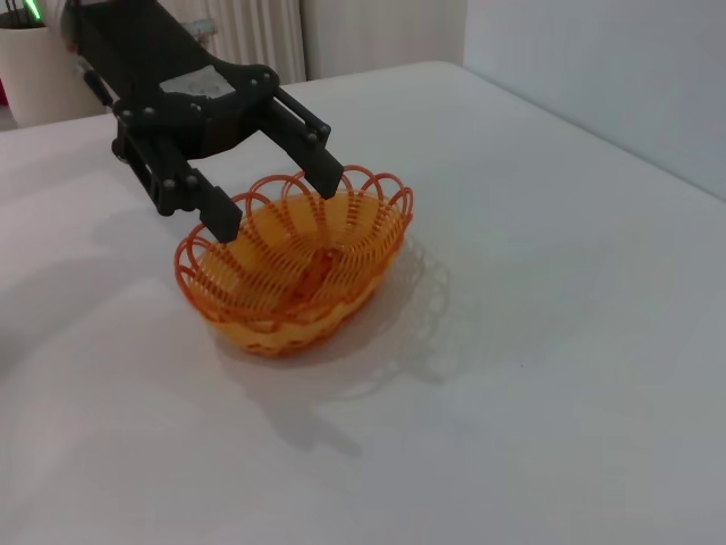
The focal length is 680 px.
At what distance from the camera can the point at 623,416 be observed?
34.3 cm

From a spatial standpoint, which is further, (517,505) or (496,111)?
(496,111)

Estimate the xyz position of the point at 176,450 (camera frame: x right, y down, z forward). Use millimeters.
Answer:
(-93, 85, 333)

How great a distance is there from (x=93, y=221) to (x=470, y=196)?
290 mm

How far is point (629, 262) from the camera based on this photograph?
0.457m

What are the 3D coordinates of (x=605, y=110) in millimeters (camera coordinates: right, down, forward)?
(212, -147, 624)

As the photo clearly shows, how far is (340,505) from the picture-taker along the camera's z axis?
303mm

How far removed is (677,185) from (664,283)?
0.148 meters

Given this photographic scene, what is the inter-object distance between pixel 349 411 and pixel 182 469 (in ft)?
0.278

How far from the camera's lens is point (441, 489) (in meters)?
0.308

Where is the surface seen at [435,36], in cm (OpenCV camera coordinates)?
(11.3, -41.6, 121.2)

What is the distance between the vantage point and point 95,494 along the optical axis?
0.312 m

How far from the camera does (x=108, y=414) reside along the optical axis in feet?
1.161

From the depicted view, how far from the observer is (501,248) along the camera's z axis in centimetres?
47.6

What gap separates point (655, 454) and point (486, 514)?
0.290ft

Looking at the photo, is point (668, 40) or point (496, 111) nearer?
point (668, 40)

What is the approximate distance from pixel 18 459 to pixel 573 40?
56.3 centimetres

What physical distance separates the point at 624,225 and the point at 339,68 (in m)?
1.262

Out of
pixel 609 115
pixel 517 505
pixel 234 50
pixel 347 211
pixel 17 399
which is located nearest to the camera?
pixel 517 505

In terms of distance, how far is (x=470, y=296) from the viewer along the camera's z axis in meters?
0.429

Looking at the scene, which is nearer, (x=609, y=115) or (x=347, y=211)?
(x=347, y=211)

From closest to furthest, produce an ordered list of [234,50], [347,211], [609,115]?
[347,211]
[609,115]
[234,50]

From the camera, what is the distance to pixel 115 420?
1.148 ft
